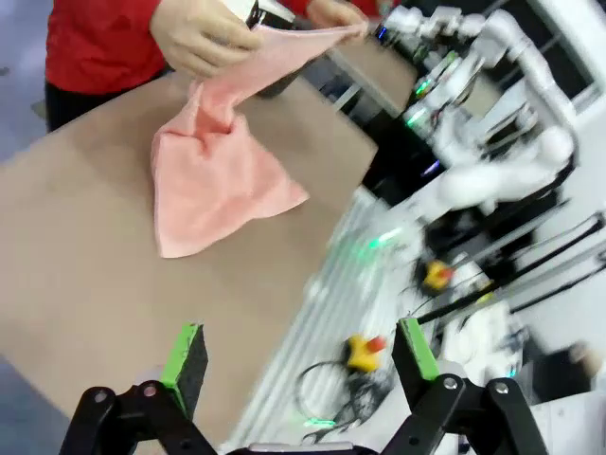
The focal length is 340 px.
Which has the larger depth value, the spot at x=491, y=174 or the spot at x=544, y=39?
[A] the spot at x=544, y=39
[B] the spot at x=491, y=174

A

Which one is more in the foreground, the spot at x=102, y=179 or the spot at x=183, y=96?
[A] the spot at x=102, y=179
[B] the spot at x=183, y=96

A

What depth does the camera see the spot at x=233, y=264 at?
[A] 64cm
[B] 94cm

A

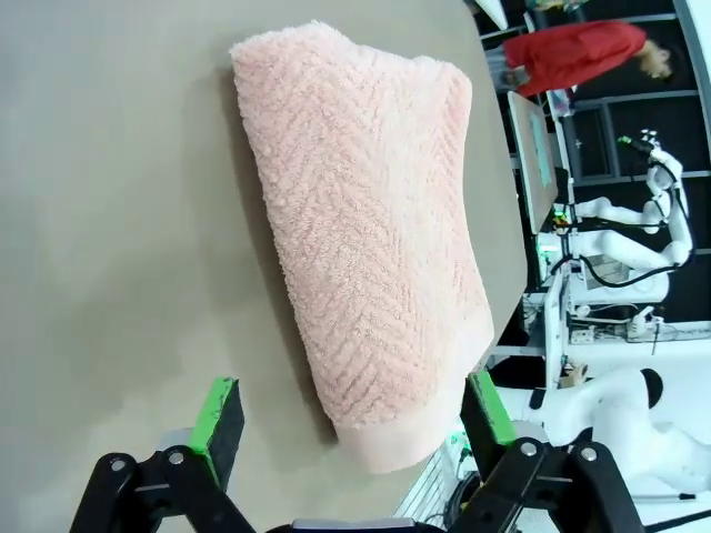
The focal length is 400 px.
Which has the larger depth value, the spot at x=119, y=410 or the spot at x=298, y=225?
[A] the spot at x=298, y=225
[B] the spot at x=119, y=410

A

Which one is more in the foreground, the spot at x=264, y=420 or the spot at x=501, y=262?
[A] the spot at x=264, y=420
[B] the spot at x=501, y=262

A

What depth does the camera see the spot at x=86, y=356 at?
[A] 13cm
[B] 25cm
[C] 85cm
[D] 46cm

A

